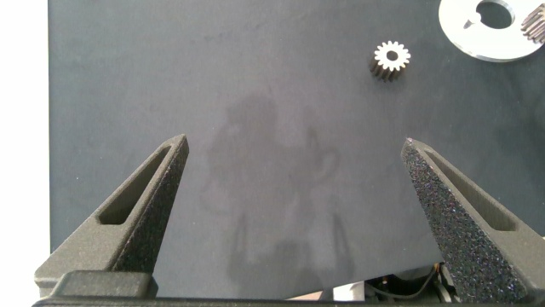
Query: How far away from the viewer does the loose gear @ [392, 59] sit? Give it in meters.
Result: 0.347 meters
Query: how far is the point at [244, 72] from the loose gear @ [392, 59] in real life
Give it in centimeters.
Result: 19.1 centimeters
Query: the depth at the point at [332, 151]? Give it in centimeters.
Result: 33.8 centimeters
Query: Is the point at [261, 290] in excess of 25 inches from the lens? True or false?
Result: false
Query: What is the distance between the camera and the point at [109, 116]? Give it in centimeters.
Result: 35.9 centimeters
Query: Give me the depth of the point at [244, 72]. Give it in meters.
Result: 0.370 meters
